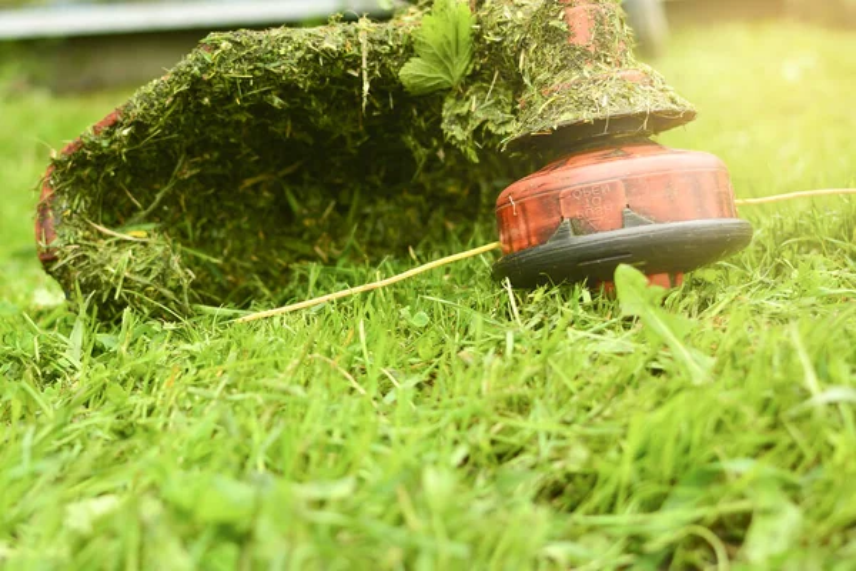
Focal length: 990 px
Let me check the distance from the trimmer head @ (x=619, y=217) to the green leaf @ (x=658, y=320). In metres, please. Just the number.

0.058

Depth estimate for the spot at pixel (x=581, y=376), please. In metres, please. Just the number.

0.424

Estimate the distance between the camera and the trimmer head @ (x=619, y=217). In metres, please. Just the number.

0.456

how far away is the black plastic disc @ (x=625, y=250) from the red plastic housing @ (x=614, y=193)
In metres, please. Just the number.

0.028

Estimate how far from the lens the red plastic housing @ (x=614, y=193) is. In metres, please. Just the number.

0.457

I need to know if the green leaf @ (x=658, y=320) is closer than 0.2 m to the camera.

no

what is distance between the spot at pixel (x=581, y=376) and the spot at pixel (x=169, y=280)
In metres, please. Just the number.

0.243

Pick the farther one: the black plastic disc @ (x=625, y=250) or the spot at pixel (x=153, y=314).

spot at pixel (x=153, y=314)

